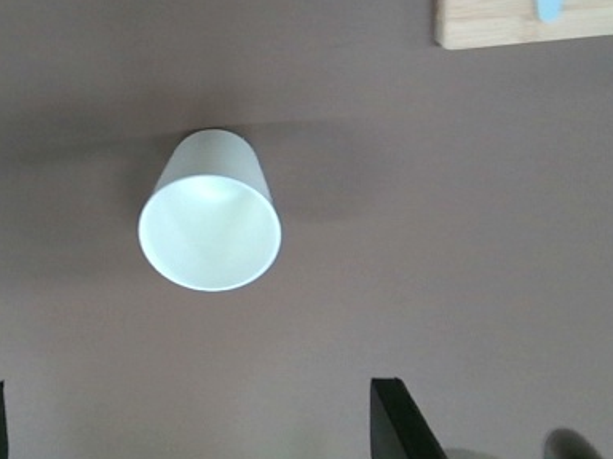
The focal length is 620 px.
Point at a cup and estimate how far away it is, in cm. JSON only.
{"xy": [209, 230], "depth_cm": 38.9}
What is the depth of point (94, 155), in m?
0.403
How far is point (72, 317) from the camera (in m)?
0.465
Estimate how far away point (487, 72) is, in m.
0.374
